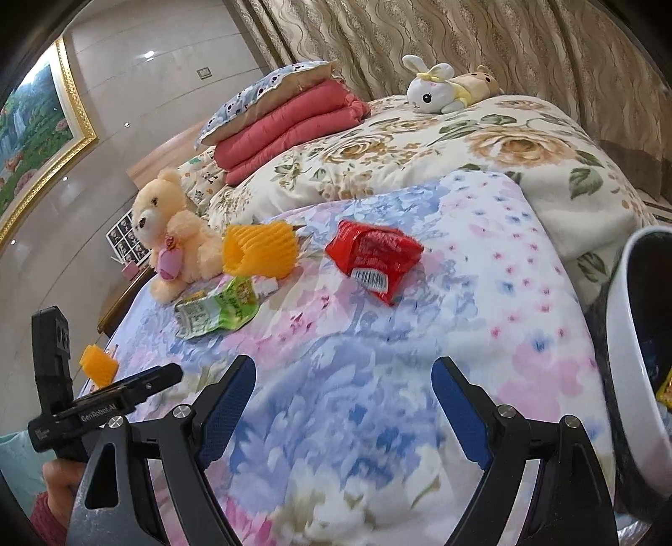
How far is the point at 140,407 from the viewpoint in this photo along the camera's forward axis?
0.756 ft

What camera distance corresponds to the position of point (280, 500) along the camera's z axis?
0.114 metres

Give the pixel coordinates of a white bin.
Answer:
[630, 357]

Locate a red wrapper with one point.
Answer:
(374, 258)

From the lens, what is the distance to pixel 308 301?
0.244 metres

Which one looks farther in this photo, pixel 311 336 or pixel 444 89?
pixel 444 89

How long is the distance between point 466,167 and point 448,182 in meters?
0.063

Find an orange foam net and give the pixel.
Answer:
[261,250]

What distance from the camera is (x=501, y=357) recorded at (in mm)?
129

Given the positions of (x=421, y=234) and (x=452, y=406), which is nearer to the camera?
(x=452, y=406)

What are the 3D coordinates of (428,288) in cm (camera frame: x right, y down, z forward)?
(6.7, 0.0, 19.3)

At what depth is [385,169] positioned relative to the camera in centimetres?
42.3

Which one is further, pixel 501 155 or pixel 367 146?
pixel 367 146

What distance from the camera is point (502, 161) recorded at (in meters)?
0.283

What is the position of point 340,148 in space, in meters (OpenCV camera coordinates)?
(-0.003, -0.317, 0.527)

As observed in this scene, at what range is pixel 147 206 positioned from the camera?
12.47 inches

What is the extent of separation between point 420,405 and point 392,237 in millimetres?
119

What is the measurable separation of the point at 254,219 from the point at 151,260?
1.141ft

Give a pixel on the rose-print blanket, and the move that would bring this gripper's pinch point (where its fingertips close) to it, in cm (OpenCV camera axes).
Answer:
(483,143), offset (21.9, -26.2, 18.2)

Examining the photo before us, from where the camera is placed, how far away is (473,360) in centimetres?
13.7

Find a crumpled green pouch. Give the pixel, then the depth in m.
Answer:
(216, 309), 0.275 m

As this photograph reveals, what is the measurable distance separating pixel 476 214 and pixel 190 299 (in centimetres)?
33.9
